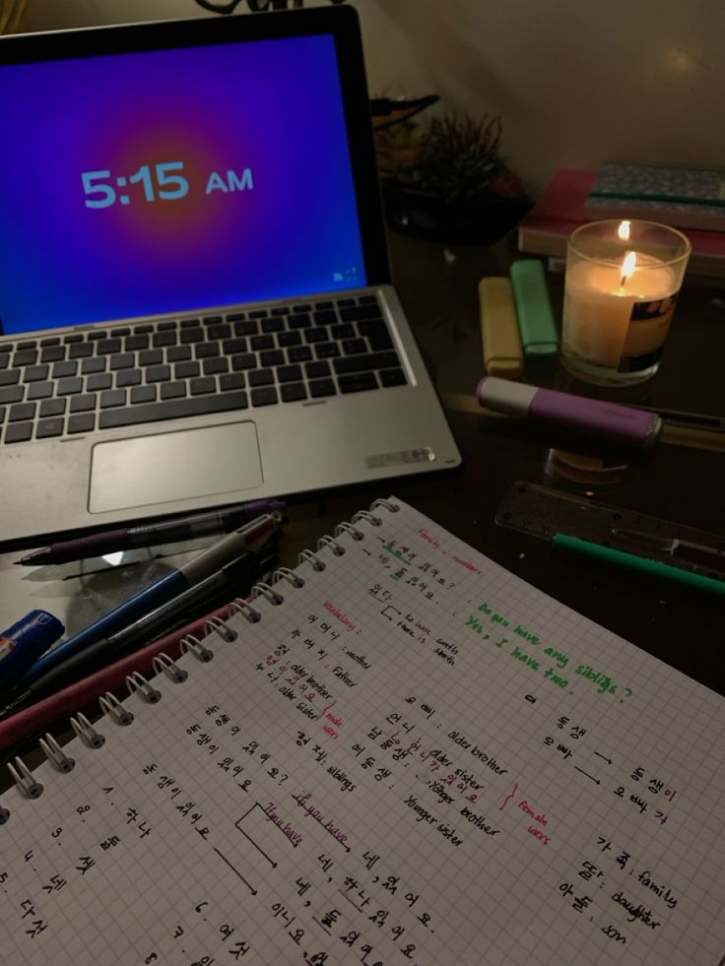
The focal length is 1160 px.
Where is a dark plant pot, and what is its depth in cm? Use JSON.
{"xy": [451, 215], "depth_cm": 82.9}
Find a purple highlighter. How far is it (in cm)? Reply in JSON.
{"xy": [570, 412], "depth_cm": 64.9}
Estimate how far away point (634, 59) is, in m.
0.791
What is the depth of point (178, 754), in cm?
49.9
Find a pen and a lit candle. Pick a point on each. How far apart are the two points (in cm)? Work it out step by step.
Pen: pixel (151, 533), depth ~ 60.1 cm
Lit candle: pixel (618, 308), depth ~ 65.6 cm
Difference in the image plane ~ 28.3 cm
Depth difference = 65.6 - 60.1 = 5.5 cm
Total distance = sqrt(difference in the image plane**2 + depth difference**2) = sqrt(28.3**2 + 5.5**2) = 28.8 cm
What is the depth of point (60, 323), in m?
0.738
